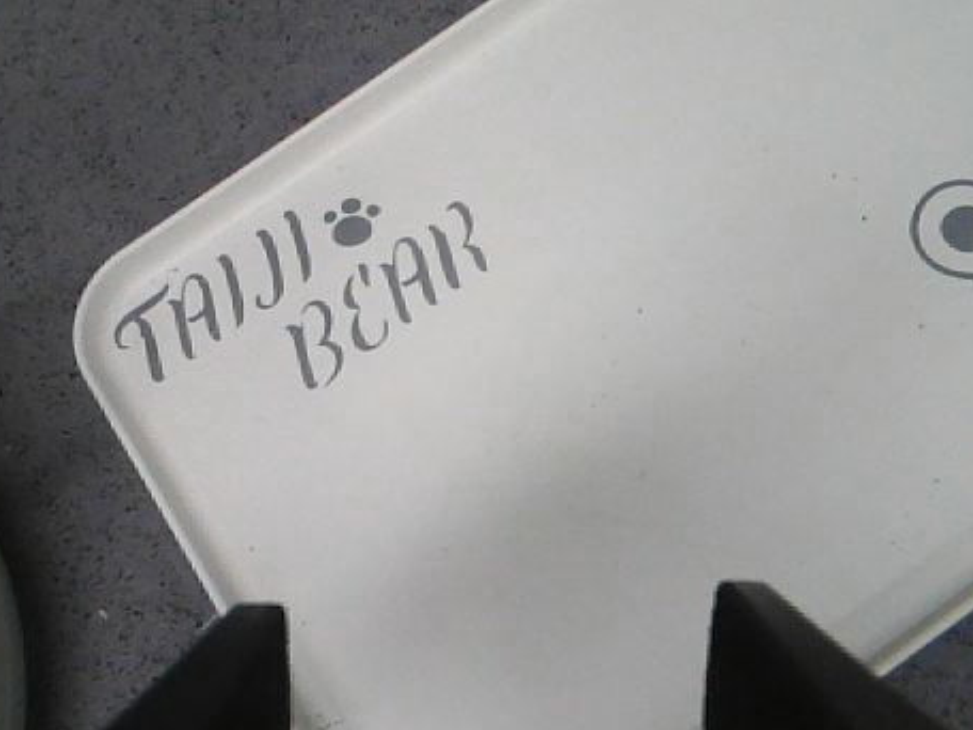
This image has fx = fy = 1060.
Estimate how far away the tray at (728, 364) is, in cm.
36.7
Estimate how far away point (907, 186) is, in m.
0.357
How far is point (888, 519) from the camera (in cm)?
32.4
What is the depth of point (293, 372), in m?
0.372
